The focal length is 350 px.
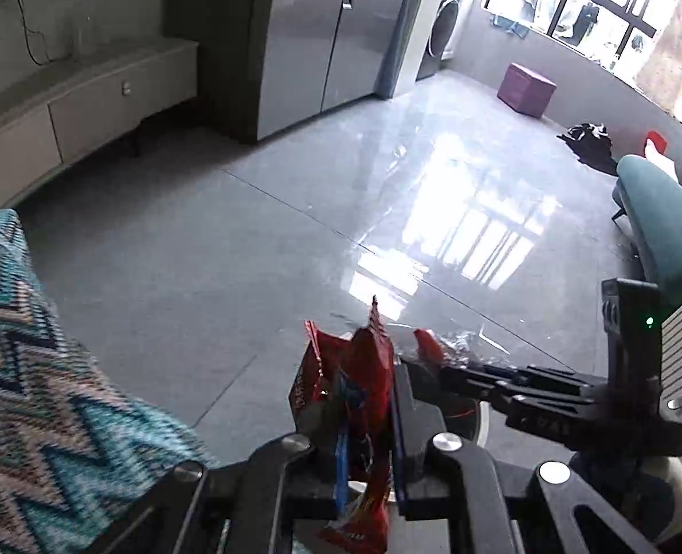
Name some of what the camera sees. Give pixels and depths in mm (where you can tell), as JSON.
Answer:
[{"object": "crumpled red snack wrapper", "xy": [371, 356], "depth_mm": 94}, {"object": "tall steel fridge", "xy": [330, 0], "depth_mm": 980}, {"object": "low white cabinet", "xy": [61, 109]}, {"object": "zigzag cloth", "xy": [4, 384]}]

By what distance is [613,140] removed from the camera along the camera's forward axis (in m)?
2.197

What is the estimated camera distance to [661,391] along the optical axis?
12.7 centimetres

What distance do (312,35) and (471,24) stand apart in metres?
2.182

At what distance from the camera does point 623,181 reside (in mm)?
1224

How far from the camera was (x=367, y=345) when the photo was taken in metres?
0.096

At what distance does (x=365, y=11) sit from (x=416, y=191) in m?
0.838

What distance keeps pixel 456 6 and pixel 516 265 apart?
2060 mm

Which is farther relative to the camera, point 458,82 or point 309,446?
point 458,82

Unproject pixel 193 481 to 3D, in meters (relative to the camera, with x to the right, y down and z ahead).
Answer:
(-0.035, 0.047, 0.067)

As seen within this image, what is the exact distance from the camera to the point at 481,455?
0.229 ft

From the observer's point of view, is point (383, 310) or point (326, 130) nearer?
point (383, 310)

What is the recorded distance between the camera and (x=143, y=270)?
792 millimetres

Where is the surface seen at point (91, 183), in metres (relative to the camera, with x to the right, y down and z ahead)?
(-0.859, -0.318, 0.954)

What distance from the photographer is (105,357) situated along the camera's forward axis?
630mm

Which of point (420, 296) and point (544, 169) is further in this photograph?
point (544, 169)

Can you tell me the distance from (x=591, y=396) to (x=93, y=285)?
0.967m

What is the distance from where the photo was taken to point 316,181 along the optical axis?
1.137 m
